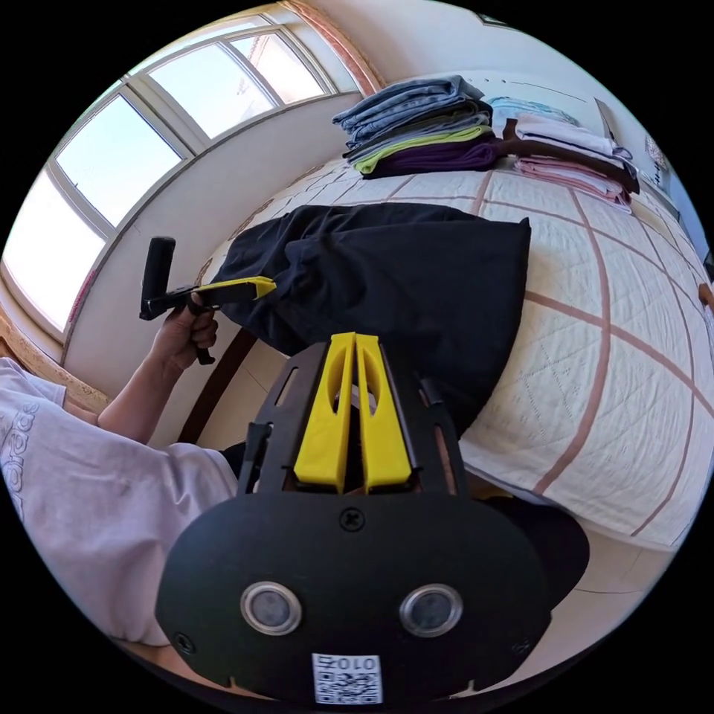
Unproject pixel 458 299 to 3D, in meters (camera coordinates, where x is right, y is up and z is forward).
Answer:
(0.100, 0.063, 0.183)

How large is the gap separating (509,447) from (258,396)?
1360mm

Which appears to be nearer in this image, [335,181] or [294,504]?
[294,504]

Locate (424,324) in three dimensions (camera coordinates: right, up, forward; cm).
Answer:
(6.6, 3.9, 19.3)

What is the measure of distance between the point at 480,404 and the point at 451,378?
3.5 centimetres

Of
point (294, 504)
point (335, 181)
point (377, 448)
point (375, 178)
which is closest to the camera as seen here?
point (294, 504)

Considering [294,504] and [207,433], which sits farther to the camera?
[207,433]

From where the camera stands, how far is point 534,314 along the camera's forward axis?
0.156 m

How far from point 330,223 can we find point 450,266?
9.66 inches

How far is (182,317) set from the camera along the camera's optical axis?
227mm

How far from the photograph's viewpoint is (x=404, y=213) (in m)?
0.259

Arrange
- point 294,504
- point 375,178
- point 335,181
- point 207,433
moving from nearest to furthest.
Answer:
point 294,504, point 375,178, point 335,181, point 207,433

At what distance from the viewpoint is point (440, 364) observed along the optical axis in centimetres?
18.0

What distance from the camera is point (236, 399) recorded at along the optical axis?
1.347m

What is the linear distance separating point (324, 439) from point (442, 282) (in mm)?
193

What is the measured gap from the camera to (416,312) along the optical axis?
0.200 meters

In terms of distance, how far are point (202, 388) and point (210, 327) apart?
139.5 centimetres

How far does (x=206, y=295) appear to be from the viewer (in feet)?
0.769

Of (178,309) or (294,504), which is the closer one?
(294,504)

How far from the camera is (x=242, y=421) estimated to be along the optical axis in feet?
4.050

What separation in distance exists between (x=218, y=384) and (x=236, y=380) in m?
0.155

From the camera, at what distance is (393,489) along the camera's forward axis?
6.0cm

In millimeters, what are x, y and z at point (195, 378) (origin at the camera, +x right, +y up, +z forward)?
(-1145, -101, 1227)
